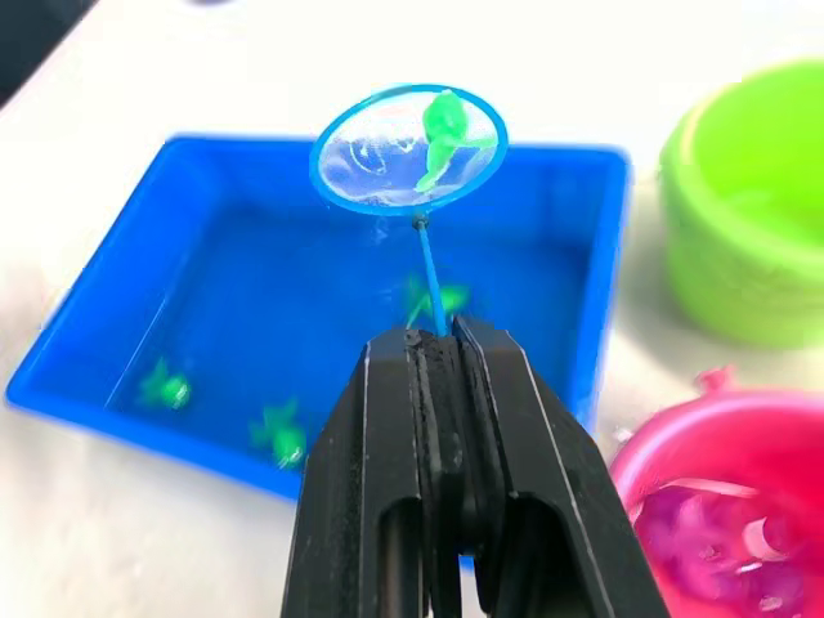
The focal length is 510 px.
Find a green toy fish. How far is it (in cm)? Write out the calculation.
Location: (161, 389)
Opposite edges: (152, 405), (178, 374)
Span in the image = √((178 - 152)² + (405 - 374)²) = 40 px
Real span ≈ 2.4 cm
Distance from the camera = focal length × real span / span in the image = 510 × 2.4 / 40 = 30.6 cm
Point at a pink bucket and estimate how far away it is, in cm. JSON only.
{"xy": [753, 438], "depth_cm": 17.9}
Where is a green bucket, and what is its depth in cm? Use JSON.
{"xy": [713, 209], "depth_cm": 19.8}
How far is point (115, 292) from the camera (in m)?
0.305
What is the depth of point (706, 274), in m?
0.223
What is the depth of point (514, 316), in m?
0.272
